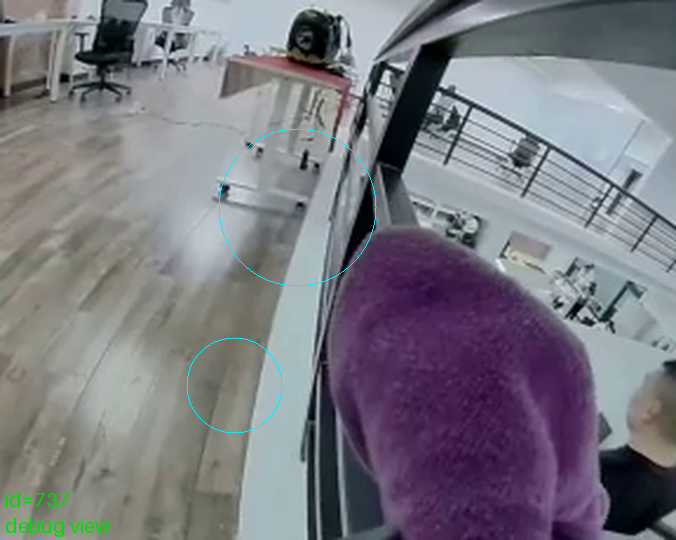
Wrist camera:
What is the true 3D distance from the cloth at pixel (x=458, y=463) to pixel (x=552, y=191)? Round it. 5.5 meters.
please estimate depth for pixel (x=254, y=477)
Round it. 0.7 meters.
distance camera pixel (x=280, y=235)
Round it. 2.0 meters.
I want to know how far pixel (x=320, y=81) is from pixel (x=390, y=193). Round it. 1.8 meters.
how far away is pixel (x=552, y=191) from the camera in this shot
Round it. 4.5 meters.
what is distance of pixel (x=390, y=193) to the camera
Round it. 0.4 meters.
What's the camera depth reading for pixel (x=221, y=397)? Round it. 1.0 meters.
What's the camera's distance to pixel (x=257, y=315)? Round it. 1.4 meters.
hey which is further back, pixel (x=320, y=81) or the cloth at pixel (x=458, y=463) Pixel (x=320, y=81).
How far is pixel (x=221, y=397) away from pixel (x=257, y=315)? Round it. 0.4 meters.
